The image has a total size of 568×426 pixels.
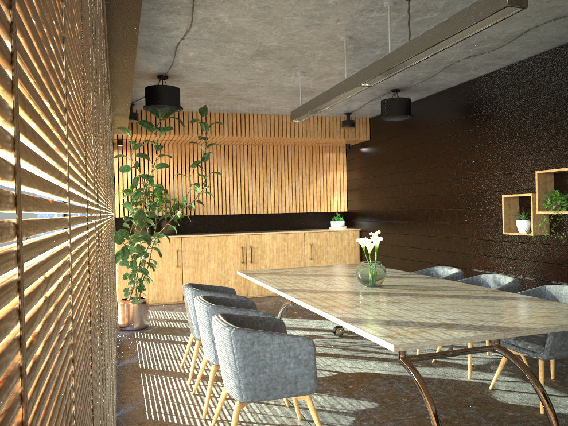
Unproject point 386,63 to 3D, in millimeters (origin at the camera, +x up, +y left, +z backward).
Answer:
(1292, -890, -4405)

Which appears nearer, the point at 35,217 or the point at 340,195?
the point at 340,195

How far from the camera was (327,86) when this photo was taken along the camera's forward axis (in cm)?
750

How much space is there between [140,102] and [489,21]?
6.16 meters

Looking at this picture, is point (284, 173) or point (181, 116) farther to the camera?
point (284, 173)

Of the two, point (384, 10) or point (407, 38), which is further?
point (407, 38)

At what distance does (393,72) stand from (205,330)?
2770 mm

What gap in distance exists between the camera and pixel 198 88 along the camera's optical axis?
24.2 ft

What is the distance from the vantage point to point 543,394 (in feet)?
11.6

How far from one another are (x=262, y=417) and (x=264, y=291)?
588 cm

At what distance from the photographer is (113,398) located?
10.0ft

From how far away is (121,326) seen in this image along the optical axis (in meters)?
7.36

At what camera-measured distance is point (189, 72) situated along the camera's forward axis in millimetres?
6553

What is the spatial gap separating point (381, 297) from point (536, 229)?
2705 mm

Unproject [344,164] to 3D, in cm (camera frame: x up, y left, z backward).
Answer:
(107, -134, -1124)

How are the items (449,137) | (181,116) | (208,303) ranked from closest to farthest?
(208,303) → (449,137) → (181,116)

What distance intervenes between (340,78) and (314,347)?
14.9 feet

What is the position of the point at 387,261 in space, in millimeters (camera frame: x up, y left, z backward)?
(-919, -1962, -9634)

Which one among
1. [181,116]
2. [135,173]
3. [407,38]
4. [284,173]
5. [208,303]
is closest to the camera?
[208,303]

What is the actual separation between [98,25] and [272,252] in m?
8.08

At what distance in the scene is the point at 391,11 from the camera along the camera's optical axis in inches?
184

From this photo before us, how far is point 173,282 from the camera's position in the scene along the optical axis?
949 centimetres

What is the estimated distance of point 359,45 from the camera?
5.63 m
